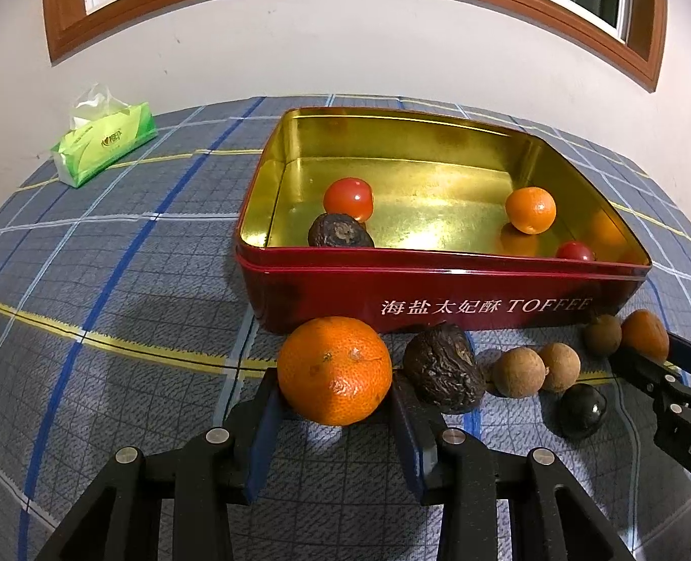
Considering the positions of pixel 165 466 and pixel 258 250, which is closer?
pixel 165 466

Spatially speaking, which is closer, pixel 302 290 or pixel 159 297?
pixel 302 290

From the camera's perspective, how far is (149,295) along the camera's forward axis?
15.4cm

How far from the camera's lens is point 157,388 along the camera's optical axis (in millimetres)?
118

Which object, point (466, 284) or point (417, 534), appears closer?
point (417, 534)

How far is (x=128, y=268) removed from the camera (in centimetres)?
16.8

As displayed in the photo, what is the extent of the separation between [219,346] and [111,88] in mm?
732

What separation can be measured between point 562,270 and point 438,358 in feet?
0.243

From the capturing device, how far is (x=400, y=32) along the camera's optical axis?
44.3 centimetres

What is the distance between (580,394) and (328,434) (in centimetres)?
11.3

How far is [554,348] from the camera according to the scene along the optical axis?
11.6cm

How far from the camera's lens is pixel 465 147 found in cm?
24.9

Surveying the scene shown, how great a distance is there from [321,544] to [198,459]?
2.39 inches

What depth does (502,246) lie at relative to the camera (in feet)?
0.629

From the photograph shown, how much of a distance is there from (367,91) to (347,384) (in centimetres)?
60.2

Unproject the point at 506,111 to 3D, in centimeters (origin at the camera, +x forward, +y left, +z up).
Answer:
(54.6, -35.4, 37.3)

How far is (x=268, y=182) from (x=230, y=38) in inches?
20.21

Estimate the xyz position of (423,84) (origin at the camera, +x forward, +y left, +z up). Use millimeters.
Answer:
(520, -157, 392)

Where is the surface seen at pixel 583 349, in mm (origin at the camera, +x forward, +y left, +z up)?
(138, -138, -37)

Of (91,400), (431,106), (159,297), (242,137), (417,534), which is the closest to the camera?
(417,534)

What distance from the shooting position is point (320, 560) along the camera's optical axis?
0.252 feet

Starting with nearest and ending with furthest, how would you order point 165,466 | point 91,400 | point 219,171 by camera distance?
point 165,466
point 91,400
point 219,171

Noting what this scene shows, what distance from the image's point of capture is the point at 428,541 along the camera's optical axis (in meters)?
0.081
